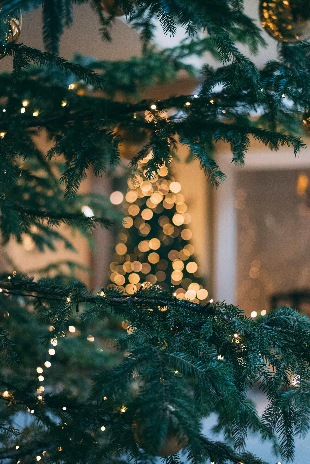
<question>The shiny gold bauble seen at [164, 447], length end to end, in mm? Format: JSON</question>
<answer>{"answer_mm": 75}</answer>
